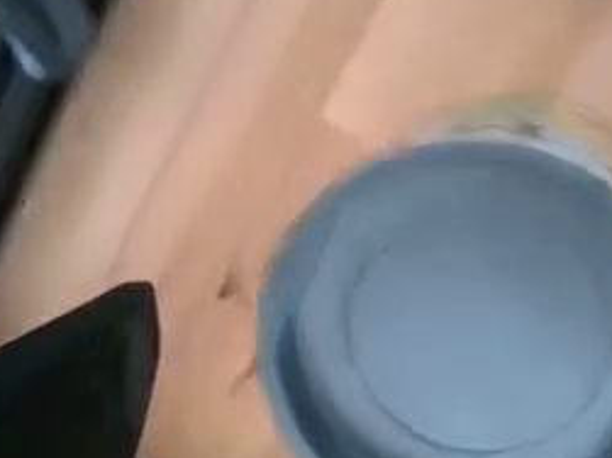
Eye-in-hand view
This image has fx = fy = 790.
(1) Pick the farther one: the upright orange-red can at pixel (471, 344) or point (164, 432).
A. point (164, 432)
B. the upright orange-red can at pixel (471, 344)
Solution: A
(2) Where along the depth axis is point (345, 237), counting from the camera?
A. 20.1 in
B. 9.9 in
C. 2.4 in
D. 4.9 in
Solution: D
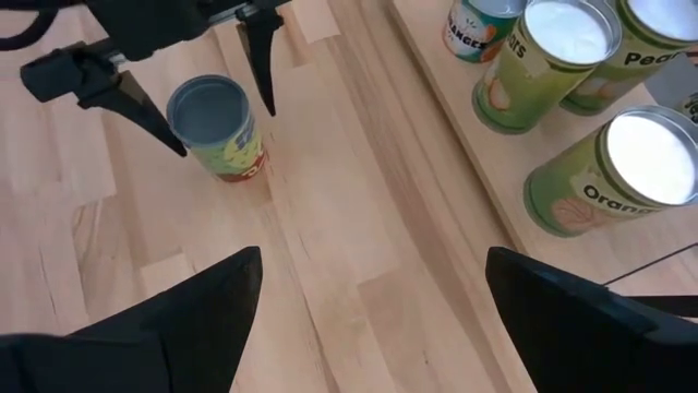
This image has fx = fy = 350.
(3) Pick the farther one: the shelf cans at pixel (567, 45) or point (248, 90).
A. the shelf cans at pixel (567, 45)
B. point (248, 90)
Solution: B
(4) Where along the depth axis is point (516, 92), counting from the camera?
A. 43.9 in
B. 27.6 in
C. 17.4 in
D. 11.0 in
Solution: D
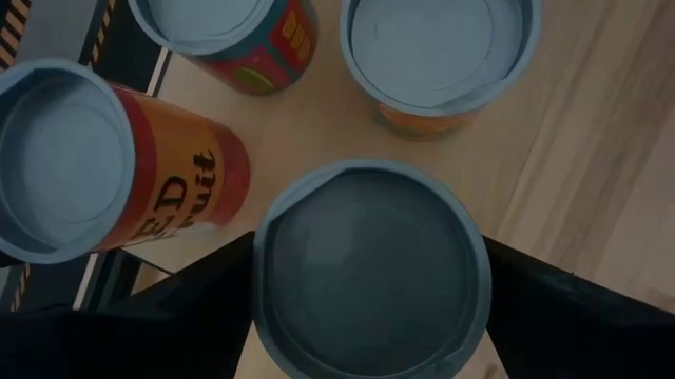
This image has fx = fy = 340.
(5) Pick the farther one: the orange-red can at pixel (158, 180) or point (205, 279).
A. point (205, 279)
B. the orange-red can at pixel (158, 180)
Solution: B
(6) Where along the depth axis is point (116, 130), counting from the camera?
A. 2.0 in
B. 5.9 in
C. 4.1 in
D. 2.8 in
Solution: C
